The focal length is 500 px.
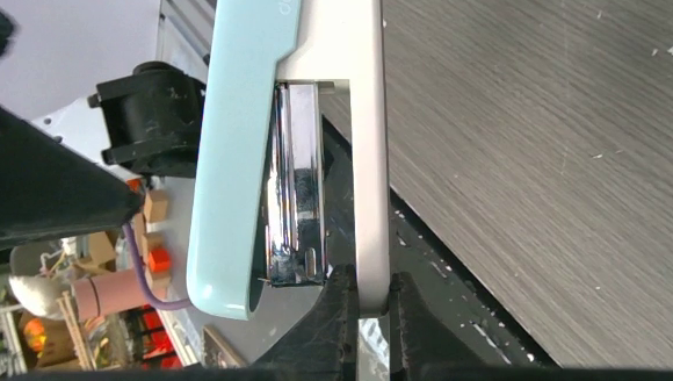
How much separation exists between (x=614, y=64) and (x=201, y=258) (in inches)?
8.72

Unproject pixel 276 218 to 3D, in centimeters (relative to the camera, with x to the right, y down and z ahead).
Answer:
(-1.4, 0.7, 12.6)

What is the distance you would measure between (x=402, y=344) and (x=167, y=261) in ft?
2.626

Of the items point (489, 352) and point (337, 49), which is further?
point (489, 352)

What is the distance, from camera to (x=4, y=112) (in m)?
0.194

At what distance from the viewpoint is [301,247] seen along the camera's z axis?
0.412 feet

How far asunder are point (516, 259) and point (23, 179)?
0.833ft

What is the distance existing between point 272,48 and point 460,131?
22.5 centimetres

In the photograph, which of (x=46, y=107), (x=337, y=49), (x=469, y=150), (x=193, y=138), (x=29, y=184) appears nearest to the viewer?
(x=337, y=49)

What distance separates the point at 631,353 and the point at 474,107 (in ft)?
0.557

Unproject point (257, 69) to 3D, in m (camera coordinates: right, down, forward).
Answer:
(-0.018, -0.029, 0.124)

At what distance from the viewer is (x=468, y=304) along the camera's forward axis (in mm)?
339

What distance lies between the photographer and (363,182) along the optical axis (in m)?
0.122

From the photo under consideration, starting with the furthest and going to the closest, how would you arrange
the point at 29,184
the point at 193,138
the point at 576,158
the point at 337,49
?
the point at 193,138
the point at 576,158
the point at 29,184
the point at 337,49

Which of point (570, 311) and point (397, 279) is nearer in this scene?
point (397, 279)

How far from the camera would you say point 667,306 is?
232mm

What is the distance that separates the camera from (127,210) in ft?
0.560

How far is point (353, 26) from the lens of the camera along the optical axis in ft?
0.399

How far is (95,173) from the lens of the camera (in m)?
0.178

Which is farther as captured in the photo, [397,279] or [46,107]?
[46,107]

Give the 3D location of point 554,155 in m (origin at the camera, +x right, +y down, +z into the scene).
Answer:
(0.123, -0.020, 0.273)

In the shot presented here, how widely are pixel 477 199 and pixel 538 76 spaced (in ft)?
0.285

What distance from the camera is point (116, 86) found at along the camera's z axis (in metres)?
0.412
